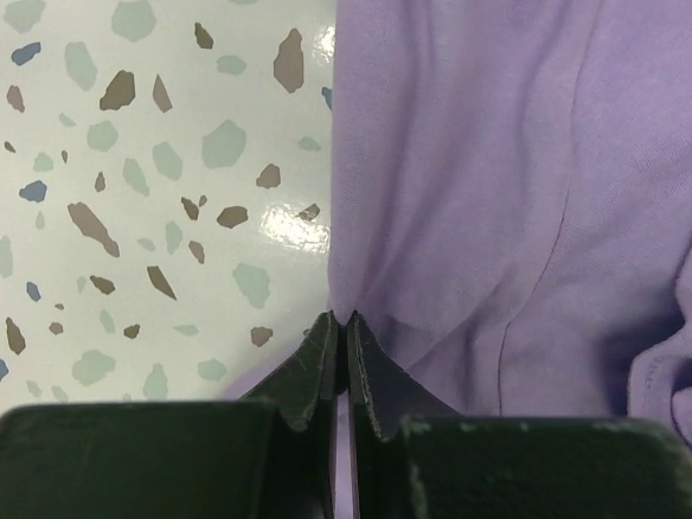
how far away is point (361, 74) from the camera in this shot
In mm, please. 140 mm
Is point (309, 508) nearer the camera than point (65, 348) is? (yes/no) yes
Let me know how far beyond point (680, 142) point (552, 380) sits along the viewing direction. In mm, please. 23 mm
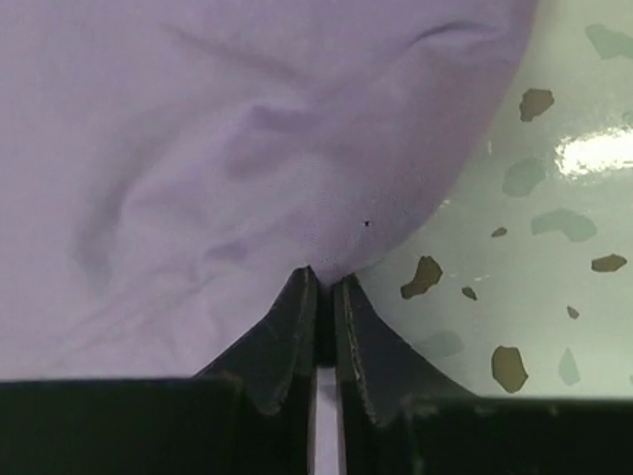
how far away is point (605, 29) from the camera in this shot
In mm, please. 154 mm
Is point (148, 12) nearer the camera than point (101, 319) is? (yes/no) yes
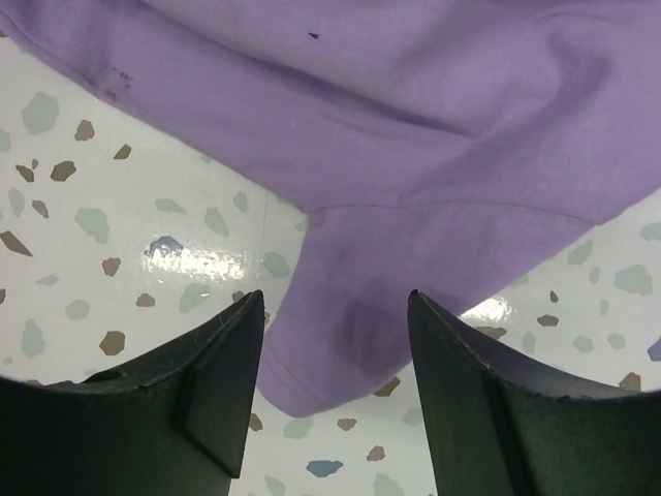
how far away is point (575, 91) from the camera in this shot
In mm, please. 160 mm
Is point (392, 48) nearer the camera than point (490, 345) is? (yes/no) no
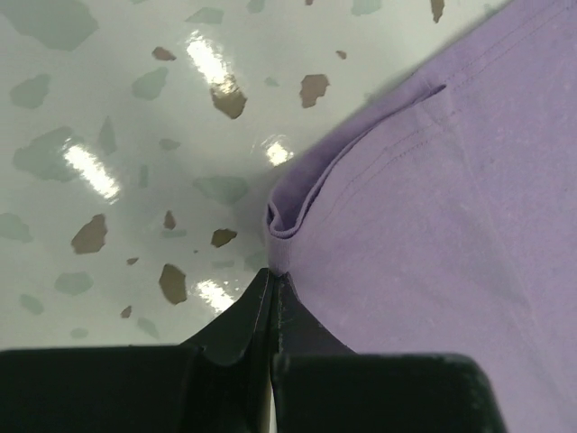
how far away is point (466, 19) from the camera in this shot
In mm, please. 170 mm
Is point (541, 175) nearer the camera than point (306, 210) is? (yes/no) no
